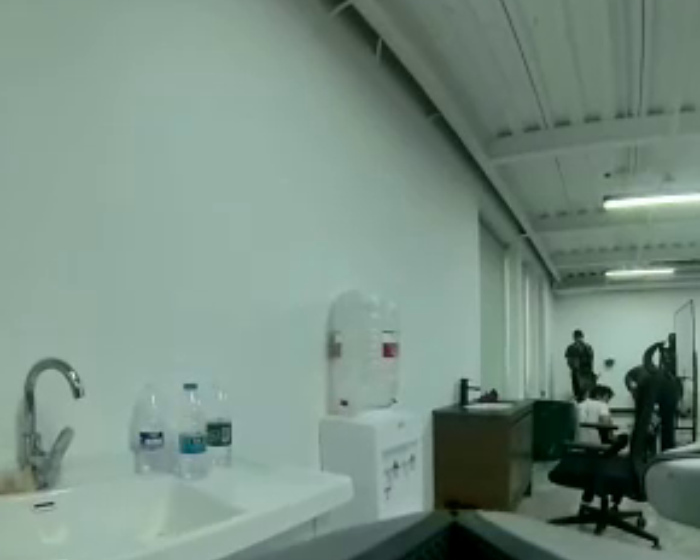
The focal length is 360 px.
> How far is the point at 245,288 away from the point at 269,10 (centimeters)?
Best guess: 112.3 centimeters.
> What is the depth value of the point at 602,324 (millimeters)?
4082 millimeters or so.
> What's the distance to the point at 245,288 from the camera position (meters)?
Its depth is about 1.200 meters.
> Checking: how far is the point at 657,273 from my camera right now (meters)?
3.742 meters.
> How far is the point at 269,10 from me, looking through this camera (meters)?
The point at 269,10 sits about 1.372 meters away.
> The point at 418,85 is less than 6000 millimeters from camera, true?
yes
